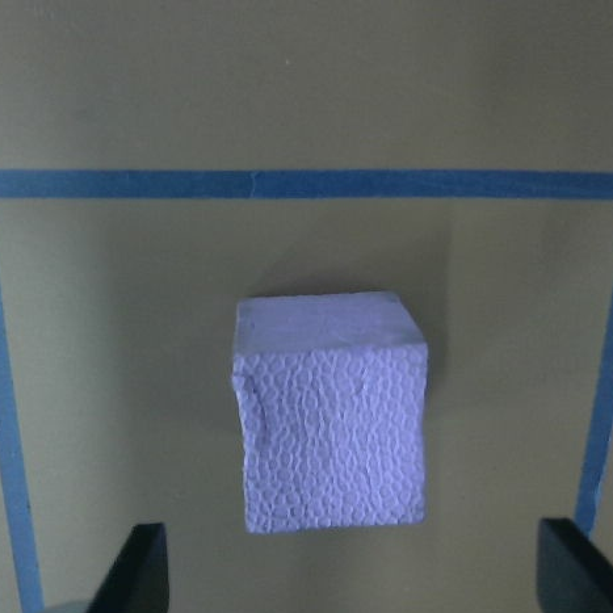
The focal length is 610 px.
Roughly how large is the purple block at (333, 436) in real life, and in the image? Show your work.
Real span ~ 7.9 cm
Edge pixels: (326, 296), (338, 525)
Span in pixels = sqrt((338 - 326)**2 + (525 - 296)**2) = 229 px
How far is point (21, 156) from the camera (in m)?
0.209
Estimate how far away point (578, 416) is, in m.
0.247
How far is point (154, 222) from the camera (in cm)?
21.7
